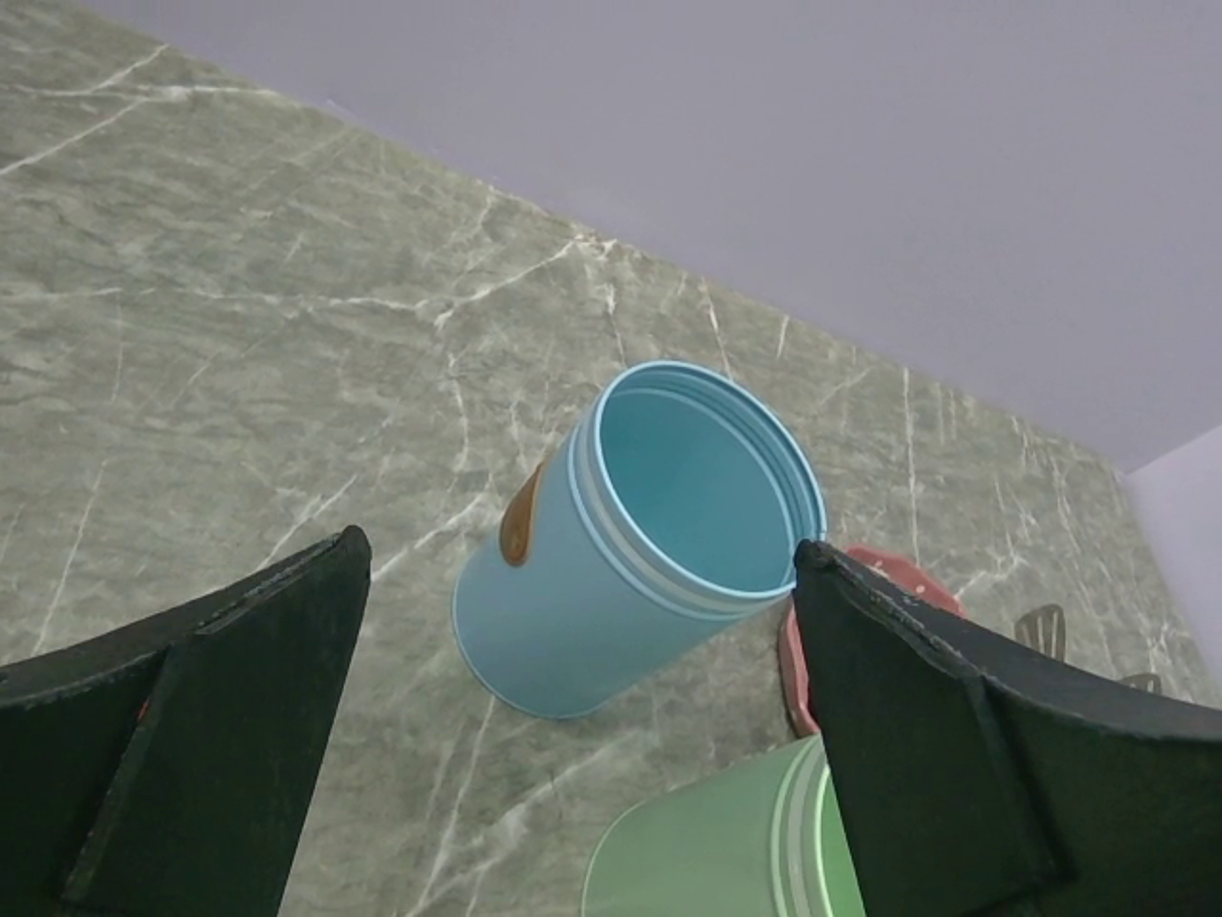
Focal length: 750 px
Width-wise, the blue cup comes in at 0.092 m.
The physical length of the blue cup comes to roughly 0.182 m.
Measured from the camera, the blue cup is 0.289 m away.
